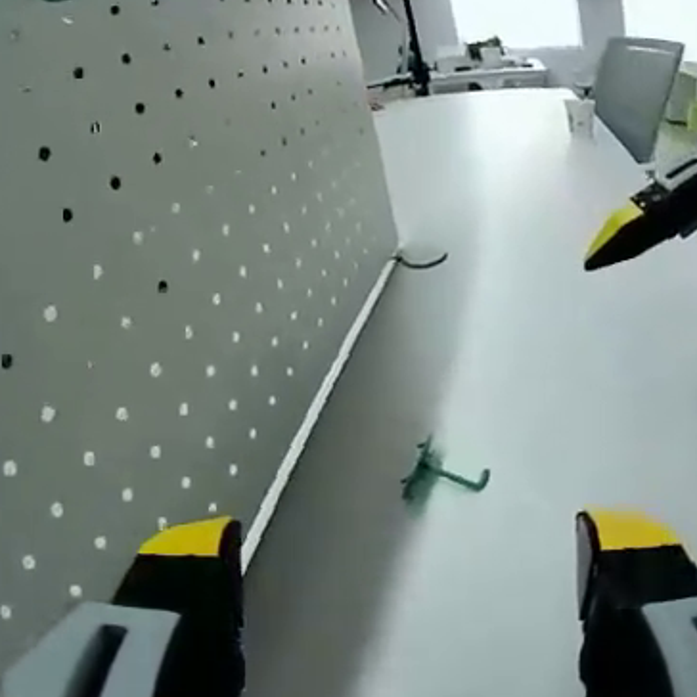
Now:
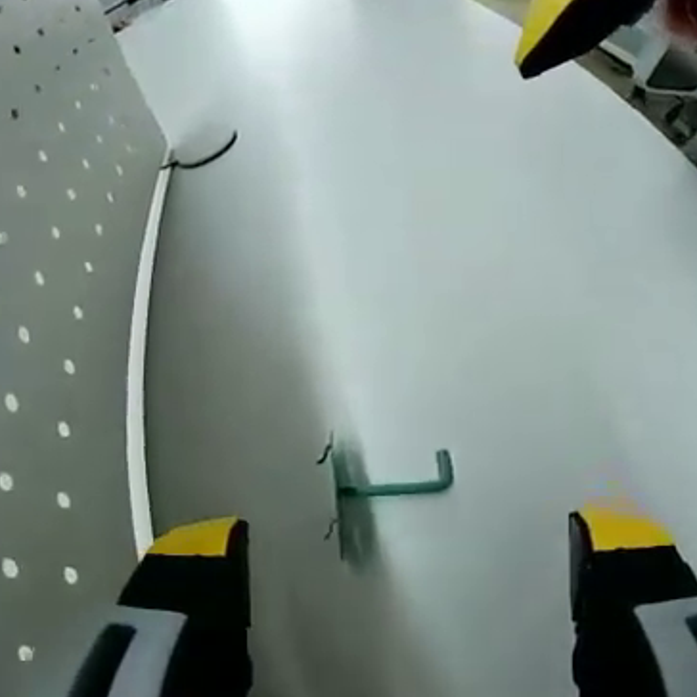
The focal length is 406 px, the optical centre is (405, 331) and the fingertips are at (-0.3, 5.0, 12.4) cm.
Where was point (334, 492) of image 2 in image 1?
[416, 464]
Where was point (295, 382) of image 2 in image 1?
[425, 401]
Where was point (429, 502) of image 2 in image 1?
[467, 491]
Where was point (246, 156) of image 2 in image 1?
[451, 272]
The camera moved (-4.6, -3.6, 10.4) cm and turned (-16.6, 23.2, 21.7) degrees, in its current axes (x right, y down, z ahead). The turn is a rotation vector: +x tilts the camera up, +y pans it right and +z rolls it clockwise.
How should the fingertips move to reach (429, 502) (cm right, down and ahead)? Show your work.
In image 1: (467, 491)
Lens distortion: small
Without the rotation = (467, 491) rotated by (16.6, -23.2, -21.7) degrees = (335, 366)
Disparity in y = 366 - 502 = -136 px
Pixels from centre = 366 - 331 = 35 px
Depth = (focal length · move down - pixels from centre · move ahead) / disparity = (406 · (-3.6) - 35 · 10.4) / (-136) = (-1461.6 - 364) / (-136) = -1825.6 / (-136) = 13.4 cm
Right of the camera ≈ 0.9 cm
Down from the camera ≈ 6.0 cm
From the fingertips = (right, down, depth) - fingertips = (0.9, 6.0, 13.4) - (-0.3, 5.0, 12.4) = (1.2, 1.0, 1.0) cm
Is that point where the fingertips would close? maybe
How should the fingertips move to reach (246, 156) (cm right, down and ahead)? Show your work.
In image 1: (451, 272)
Lens distortion: too large to triangulate
Depth ≈ 24.5 cm
Right of the camera ≈ -11.0 cm
Down from the camera ≈ -12.1 cm
From the fingertips = (right, down, depth) - fingertips = (-11.0, -12.1, 24.5) - (-0.3, 5.0, 12.4) = (-10.7, -17.1, 12.1) cm
Is that point where the fingertips would close? no
